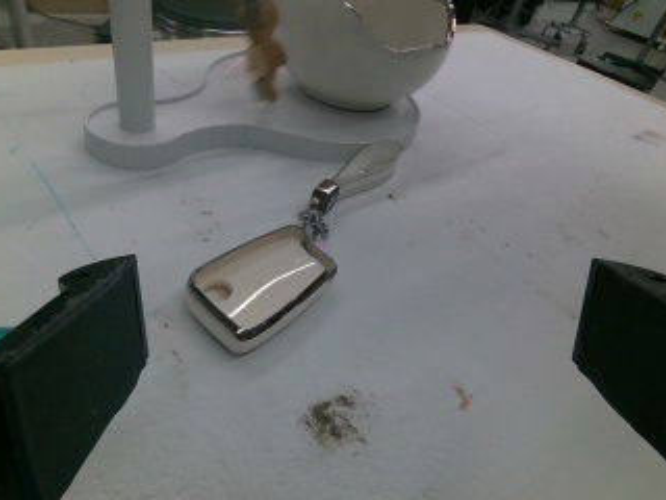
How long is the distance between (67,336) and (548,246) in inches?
10.95

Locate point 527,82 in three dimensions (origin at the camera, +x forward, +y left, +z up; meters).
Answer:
(0.536, -0.227, 0.196)

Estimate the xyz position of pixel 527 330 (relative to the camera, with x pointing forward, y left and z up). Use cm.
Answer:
(22.4, -9.5, -3.9)

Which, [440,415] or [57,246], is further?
[57,246]

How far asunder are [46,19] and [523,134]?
2445mm

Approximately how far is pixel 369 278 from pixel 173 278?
9.4 cm

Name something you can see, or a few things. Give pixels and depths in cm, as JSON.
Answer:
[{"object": "silver key fob", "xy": [263, 284], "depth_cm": 19.5}]

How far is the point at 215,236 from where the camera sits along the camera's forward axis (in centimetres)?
22.7

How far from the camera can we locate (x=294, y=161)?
29.5 cm

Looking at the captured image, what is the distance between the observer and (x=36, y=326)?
0.060 meters

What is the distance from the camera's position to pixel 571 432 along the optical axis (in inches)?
7.30

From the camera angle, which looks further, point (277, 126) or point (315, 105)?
point (315, 105)

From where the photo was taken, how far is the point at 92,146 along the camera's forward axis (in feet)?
0.823

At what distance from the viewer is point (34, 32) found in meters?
1.928

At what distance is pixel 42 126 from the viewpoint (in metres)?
0.269

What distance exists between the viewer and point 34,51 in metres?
0.379

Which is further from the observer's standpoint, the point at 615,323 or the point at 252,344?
the point at 252,344

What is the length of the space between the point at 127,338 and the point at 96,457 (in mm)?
88
